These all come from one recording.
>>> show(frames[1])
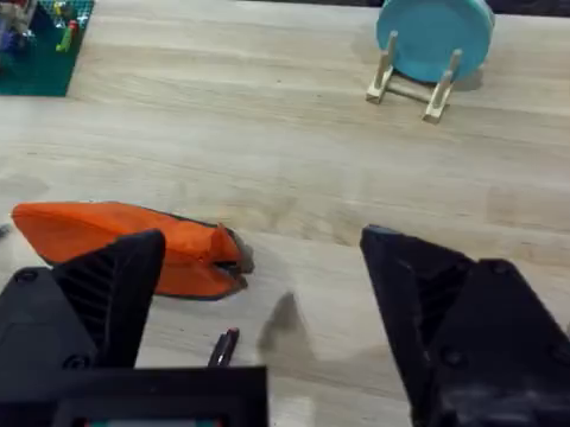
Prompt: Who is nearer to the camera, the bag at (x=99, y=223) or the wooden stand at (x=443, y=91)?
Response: The bag is nearer.

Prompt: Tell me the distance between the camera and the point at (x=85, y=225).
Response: Maybe 393 millimeters.

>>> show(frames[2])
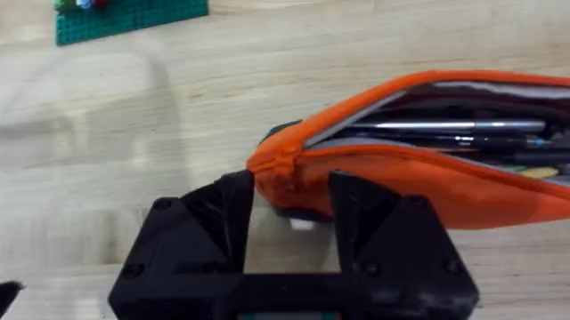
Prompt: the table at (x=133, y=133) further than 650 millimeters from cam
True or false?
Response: False.

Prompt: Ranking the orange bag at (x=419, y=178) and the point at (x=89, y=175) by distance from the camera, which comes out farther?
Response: The farther one is the point at (x=89, y=175).

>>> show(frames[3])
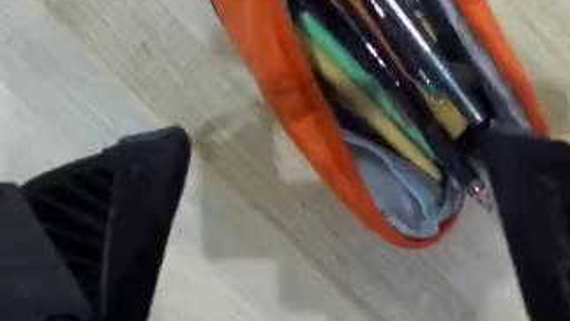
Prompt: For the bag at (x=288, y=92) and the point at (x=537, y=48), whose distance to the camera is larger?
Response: The point at (x=537, y=48).

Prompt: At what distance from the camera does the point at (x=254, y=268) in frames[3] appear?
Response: About 371 millimeters from the camera.

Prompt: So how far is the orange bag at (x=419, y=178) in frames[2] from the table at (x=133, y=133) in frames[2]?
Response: Roughly 248 millimeters in a straight line.

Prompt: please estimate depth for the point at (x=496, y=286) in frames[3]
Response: It's 369 millimeters away.

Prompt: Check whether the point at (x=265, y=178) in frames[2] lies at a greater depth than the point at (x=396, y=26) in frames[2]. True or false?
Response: False.

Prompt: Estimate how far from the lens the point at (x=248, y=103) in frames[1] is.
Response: Its depth is about 522 millimeters.

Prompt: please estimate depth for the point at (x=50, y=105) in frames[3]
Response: 364 millimeters from the camera.

